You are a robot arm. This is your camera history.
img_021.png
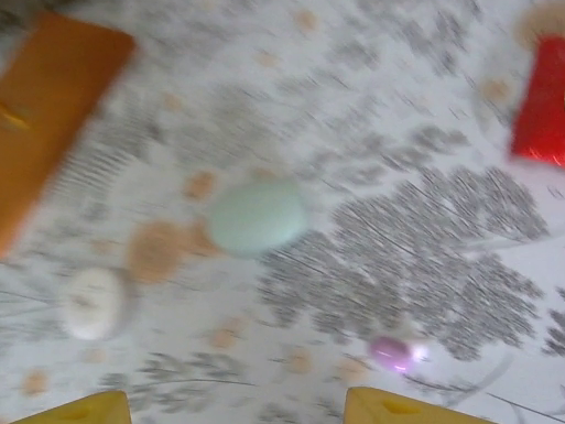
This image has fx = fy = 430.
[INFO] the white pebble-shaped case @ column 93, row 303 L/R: Left
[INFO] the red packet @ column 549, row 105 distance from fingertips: 0.24m
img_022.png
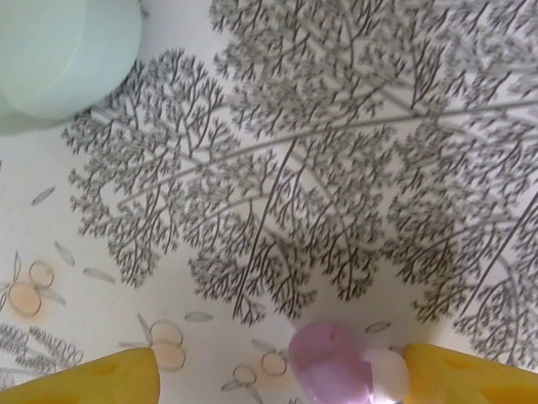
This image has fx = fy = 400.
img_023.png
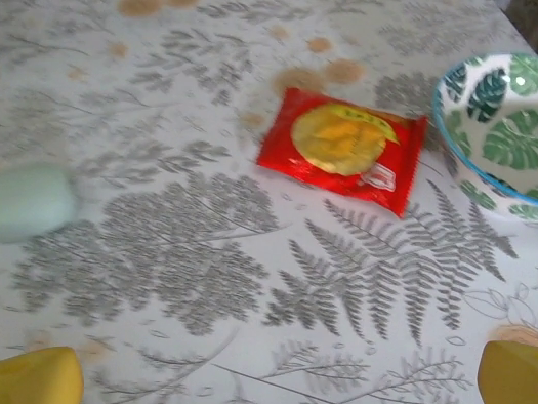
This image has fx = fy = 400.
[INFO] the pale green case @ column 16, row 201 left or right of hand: Left
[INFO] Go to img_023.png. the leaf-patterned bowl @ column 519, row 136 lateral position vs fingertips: Right: 0.17m
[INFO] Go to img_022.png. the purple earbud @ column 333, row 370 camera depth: 0.09m
